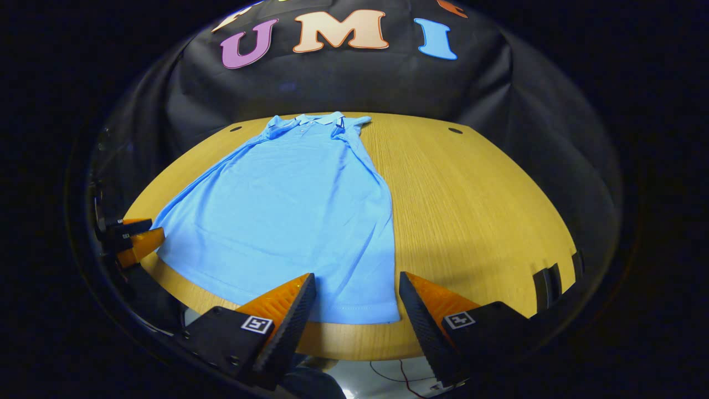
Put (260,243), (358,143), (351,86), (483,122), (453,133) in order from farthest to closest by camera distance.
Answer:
(483,122)
(351,86)
(453,133)
(358,143)
(260,243)

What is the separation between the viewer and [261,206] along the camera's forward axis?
0.219 metres

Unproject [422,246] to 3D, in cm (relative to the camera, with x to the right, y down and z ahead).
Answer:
(7.3, 5.2, 17.6)

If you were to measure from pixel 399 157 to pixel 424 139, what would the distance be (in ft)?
0.518

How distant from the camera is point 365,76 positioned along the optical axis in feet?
1.629

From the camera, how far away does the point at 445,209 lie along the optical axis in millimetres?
219

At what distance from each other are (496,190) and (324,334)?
363 mm

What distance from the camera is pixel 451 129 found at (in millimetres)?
521

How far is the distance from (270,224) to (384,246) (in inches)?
5.41

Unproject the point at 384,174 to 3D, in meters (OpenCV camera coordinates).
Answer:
(0.047, -0.053, 0.278)

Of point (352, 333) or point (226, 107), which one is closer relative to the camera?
point (352, 333)

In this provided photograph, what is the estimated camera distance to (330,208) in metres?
0.221

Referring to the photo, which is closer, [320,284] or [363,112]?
[320,284]

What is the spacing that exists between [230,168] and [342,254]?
31.3 centimetres

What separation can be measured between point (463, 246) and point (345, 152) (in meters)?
0.277

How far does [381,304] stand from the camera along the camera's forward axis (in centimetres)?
13.0

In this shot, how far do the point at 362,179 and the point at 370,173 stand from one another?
22mm

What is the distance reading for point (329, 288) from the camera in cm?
14.2

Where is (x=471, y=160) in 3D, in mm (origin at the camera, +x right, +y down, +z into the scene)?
(272, -114, 339)

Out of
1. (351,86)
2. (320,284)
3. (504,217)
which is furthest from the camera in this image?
(351,86)

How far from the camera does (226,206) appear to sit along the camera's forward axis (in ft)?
0.710

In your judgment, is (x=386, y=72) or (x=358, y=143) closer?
(x=358, y=143)

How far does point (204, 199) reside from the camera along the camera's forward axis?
0.224 meters
